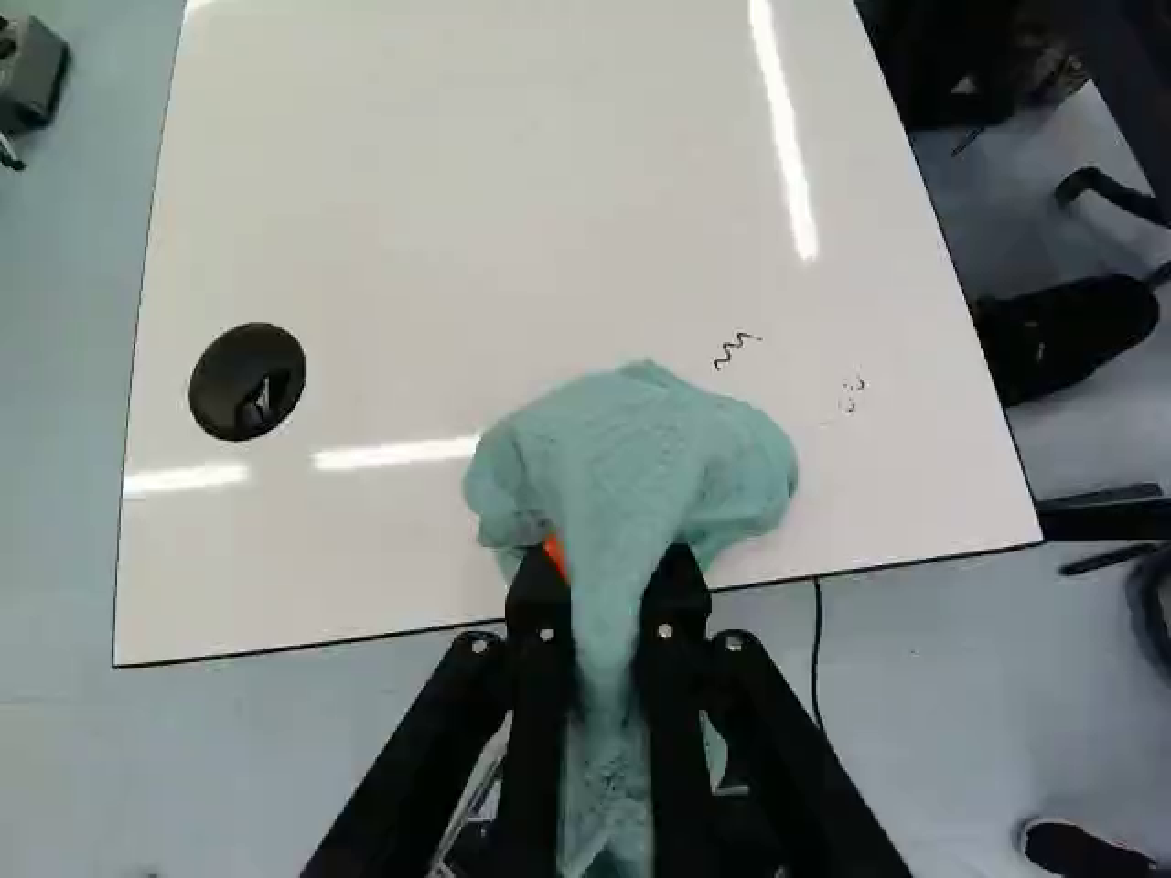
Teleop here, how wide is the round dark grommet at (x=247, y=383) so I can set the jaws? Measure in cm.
7.7 cm
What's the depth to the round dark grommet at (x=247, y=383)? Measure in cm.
29.8 cm
